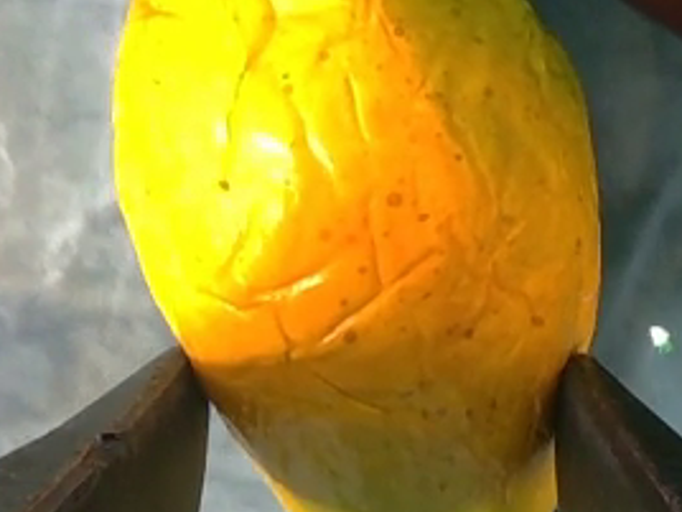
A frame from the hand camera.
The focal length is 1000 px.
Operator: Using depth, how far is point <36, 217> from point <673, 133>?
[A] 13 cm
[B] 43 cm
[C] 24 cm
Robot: A
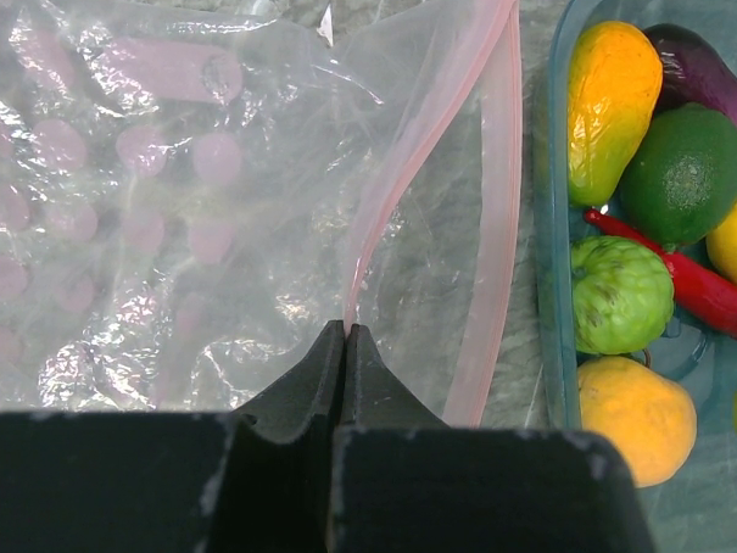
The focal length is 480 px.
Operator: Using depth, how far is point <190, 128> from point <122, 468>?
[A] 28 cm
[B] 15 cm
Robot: A
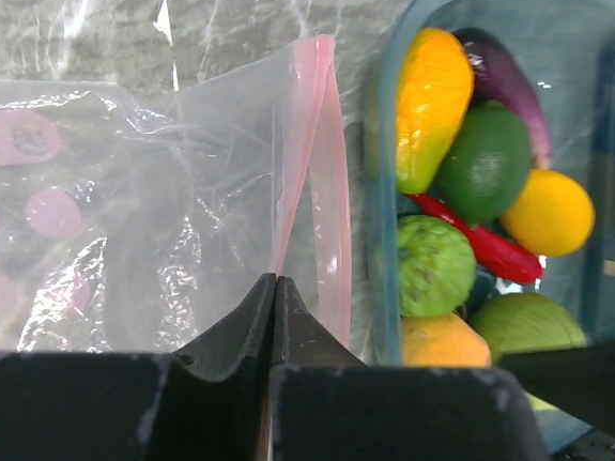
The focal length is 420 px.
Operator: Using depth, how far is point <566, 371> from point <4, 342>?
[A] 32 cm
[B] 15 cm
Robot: A
